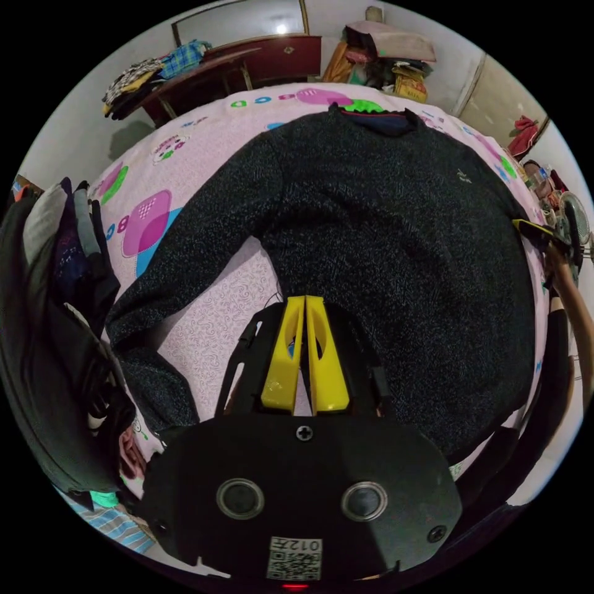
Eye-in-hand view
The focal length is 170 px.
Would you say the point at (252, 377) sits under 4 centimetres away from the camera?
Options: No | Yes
No

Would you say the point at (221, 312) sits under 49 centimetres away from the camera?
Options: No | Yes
Yes

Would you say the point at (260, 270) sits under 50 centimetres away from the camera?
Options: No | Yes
Yes

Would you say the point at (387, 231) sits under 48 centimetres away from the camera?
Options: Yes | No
Yes

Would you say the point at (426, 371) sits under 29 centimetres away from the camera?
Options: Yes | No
Yes

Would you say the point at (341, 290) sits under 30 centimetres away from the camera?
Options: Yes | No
Yes

